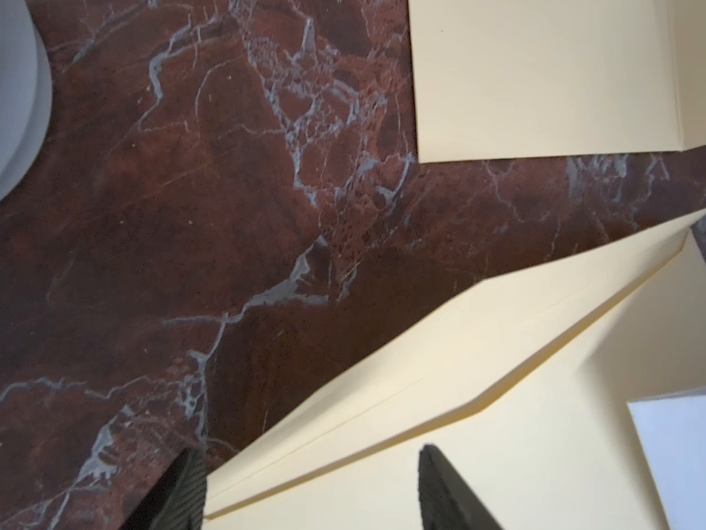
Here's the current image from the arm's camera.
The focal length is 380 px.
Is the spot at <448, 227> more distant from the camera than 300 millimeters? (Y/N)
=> N
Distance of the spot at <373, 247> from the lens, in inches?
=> 5.7
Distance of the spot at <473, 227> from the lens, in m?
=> 0.152
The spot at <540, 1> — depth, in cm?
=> 15.5
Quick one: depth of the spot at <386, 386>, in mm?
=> 144
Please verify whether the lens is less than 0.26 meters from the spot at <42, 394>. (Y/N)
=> Y
